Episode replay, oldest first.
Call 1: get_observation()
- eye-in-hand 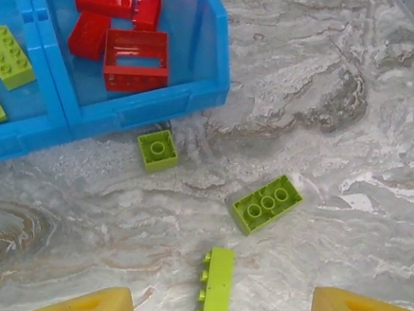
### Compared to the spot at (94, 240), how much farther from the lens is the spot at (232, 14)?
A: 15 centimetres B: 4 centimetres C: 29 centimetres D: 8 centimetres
A

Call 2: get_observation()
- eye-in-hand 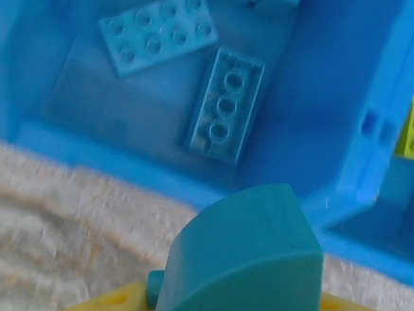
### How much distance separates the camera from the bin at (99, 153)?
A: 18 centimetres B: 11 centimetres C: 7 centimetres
A

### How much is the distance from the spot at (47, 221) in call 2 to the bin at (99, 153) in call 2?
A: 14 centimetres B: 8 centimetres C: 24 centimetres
B

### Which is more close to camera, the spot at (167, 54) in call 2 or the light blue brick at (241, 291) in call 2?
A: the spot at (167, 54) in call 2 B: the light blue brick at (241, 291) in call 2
B

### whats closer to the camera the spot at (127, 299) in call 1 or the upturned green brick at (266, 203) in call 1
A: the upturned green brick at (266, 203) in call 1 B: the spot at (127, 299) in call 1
B

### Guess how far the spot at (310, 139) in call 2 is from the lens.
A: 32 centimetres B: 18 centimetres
B

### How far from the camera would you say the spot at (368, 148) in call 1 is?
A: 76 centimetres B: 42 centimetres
B

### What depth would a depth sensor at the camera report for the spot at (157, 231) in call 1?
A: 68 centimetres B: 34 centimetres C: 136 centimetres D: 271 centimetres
B

